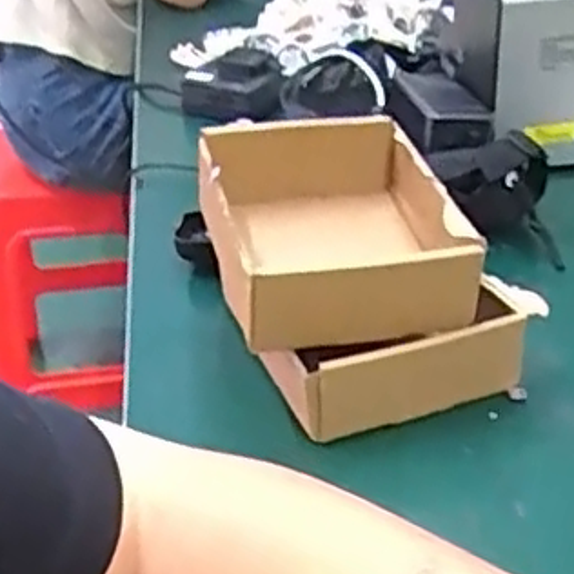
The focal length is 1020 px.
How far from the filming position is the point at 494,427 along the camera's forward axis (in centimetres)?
57.9

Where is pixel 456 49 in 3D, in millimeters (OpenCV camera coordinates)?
(144, -198, 883)

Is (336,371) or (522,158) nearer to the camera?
(336,371)

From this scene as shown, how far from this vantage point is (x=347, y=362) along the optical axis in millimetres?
542

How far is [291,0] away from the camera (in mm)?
1083

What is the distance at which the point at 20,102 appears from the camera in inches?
54.68

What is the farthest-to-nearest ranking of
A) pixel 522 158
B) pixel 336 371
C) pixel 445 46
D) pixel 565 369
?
pixel 445 46
pixel 522 158
pixel 565 369
pixel 336 371

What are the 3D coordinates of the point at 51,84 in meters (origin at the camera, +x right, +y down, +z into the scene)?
(-0.299, -0.255, 1.358)

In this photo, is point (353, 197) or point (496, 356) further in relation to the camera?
point (353, 197)

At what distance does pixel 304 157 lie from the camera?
0.70m

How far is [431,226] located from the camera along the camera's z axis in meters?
0.60

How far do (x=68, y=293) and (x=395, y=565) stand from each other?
152.8cm

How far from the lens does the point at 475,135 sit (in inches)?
30.08

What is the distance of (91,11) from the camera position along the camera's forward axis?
4.283 feet

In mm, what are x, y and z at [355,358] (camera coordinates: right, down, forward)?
(36, 38, 543)

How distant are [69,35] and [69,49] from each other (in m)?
0.02

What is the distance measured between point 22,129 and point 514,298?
0.95 meters

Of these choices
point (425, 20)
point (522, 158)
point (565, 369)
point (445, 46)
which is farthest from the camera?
point (425, 20)

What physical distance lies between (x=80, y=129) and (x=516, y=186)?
2.527 feet

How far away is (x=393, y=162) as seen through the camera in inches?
26.03

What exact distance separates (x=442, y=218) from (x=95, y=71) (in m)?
0.84

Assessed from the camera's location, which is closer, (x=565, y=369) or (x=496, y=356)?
(x=496, y=356)

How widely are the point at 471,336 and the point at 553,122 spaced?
0.32 metres
